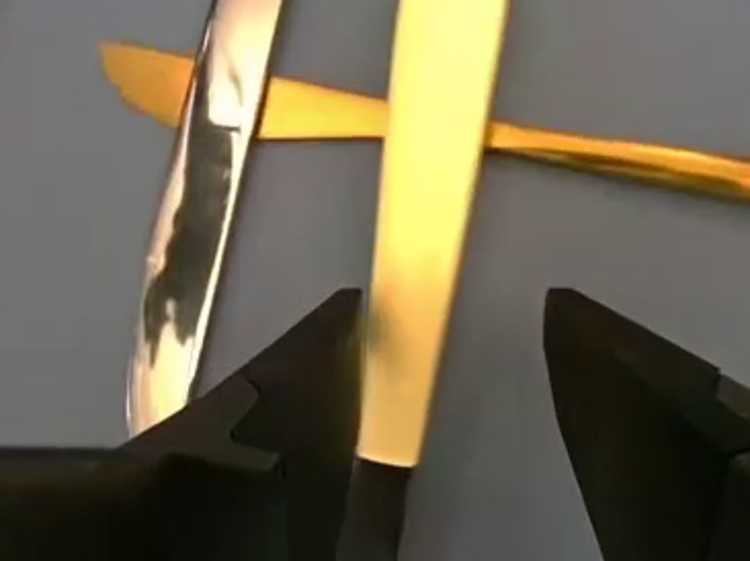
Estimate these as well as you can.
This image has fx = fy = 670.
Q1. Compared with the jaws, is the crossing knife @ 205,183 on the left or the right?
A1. Left, I think.

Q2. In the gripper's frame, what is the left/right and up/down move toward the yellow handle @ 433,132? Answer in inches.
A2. The gripper should go 0.1 in to the left and 1.1 in up.

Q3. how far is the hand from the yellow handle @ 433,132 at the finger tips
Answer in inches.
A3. The gap is 1.2 in.

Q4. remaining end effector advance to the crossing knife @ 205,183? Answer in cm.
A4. I'd say 2.2 cm.

